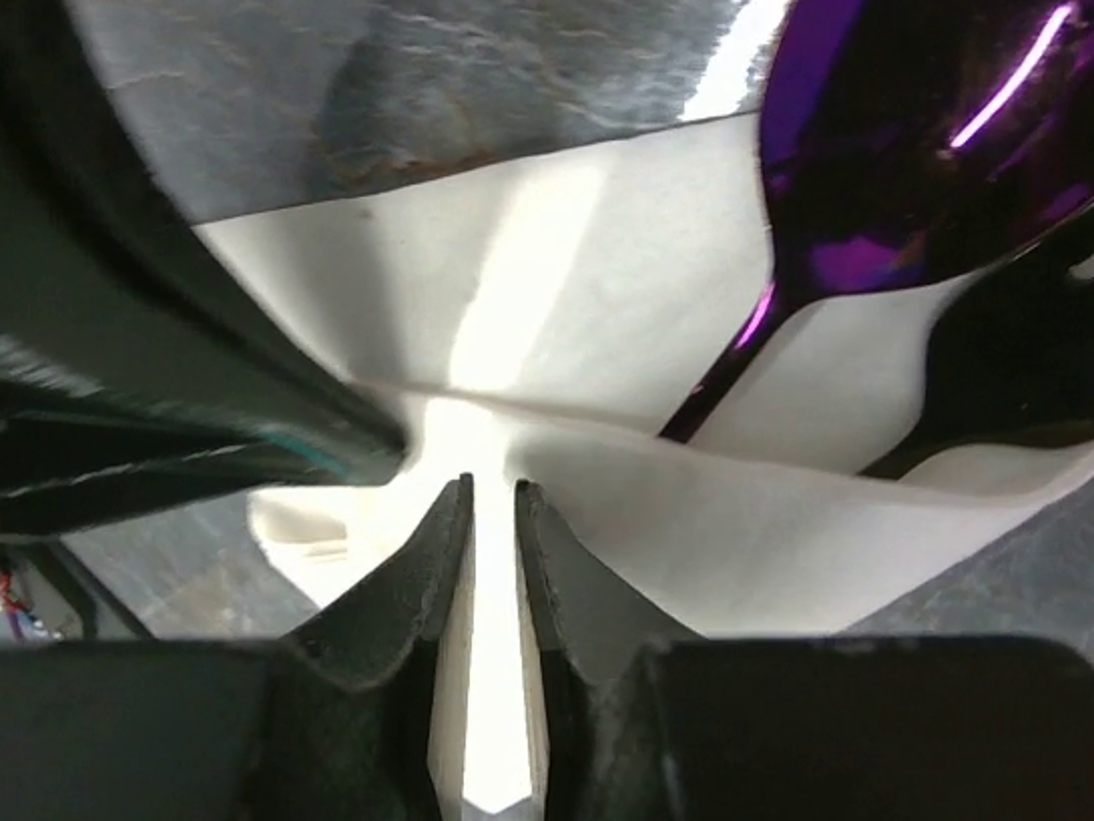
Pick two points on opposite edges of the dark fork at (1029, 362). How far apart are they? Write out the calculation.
Physical span ≈ 2.4 cm
Edge pixels: (977, 281), (1081, 443)
Apparent span = sqrt((1081 - 977)^2 + (443 - 281)^2) = 193 px
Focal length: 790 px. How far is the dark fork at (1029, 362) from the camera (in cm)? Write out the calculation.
Distance = focal length * physical span / apparent span = 790 * 2.4 / 193 = 9.8 cm
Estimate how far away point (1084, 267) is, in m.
0.090
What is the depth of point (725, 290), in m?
0.118
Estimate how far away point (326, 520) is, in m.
0.222
